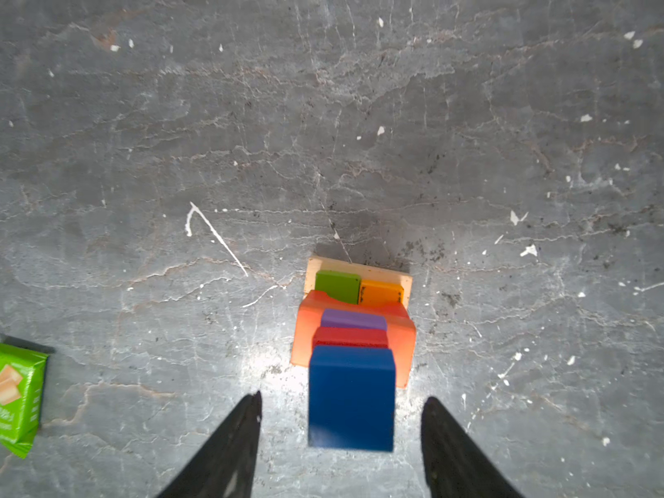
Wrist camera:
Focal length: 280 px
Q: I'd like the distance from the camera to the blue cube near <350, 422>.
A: 0.09 m
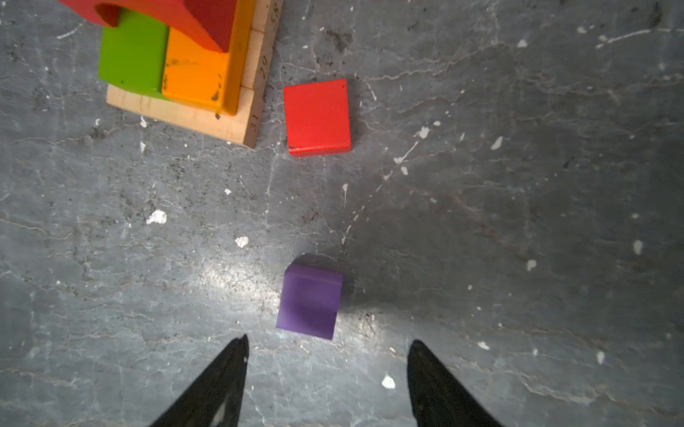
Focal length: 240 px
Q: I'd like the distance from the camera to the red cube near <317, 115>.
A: 0.11 m
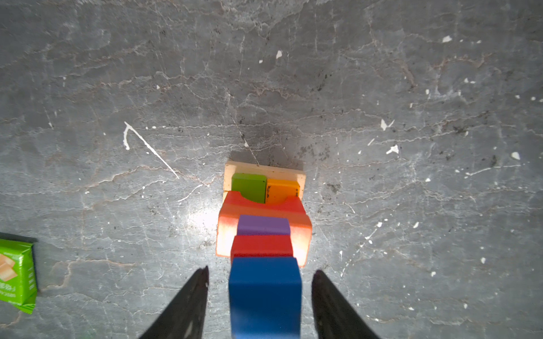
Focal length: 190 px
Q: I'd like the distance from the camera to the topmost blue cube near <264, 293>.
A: 0.08 m
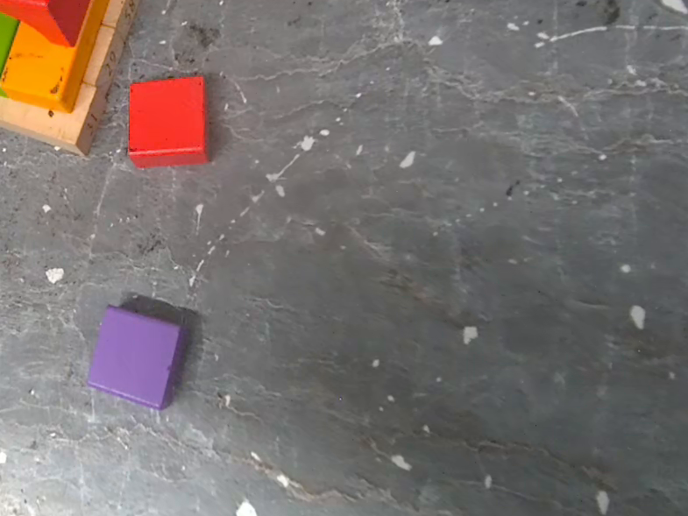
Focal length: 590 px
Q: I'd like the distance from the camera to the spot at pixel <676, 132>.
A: 0.25 m
